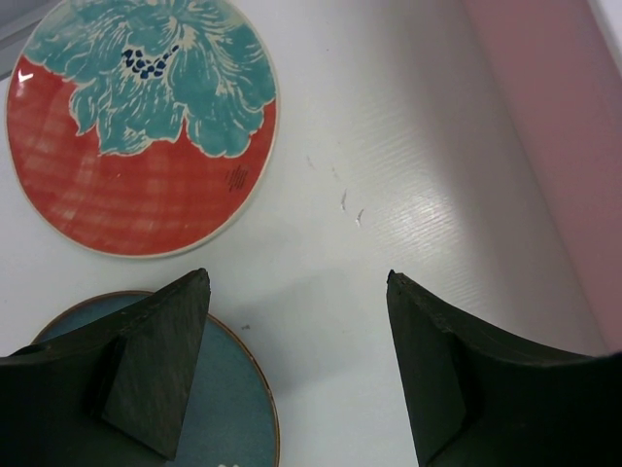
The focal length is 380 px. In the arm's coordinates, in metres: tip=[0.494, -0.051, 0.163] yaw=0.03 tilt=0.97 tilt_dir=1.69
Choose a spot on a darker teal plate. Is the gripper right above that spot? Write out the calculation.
Darker teal plate: pixel (231, 423)
Spot straight below the gripper: (329, 275)
Offset right in the image: about -0.074 m
Offset up in the image: about -0.111 m
Image right, in the arm's axes = (cos(yaw), sin(yaw)) = (cos(0.03), sin(0.03)) = (1.000, 0.030)
Image up, in the arm's axes = (-sin(yaw), cos(yaw)) = (-0.030, 1.000)
Move = offset right * image right + offset up * image up = -0.074 * (1.000, 0.030) + (-0.111) * (-0.030, 1.000) = (-0.071, -0.113) m
New position = tip + move = (0.494, -0.051) + (-0.071, -0.113) = (0.423, -0.164) m
Distance to move = sqrt((-0.071)^2 + (-0.113)^2) = 0.133 m
Lined up (within 0.02 m)? 0.133 >= 0.02, so no
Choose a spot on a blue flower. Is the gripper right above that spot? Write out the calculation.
Blue flower: pixel (152, 65)
Spot straight below the gripper: (329, 275)
Offset right in the image: about -0.135 m
Offset up in the image: about 0.165 m
Image right, in the arm's axes = (cos(yaw), sin(yaw)) = (cos(0.03), sin(0.03)) = (1.000, 0.030)
Image up, in the arm's axes = (-sin(yaw), cos(yaw)) = (-0.030, 1.000)
Move = offset right * image right + offset up * image up = -0.135 * (1.000, 0.030) + 0.165 * (-0.030, 1.000) = (-0.140, 0.161) m
New position = tip + move = (0.494, -0.051) + (-0.140, 0.161) = (0.354, 0.110) m
Distance to move = sqrt((-0.140)^2 + 0.161^2) = 0.213 m
Lined up (within 0.02 m)? 0.213 >= 0.02, so no
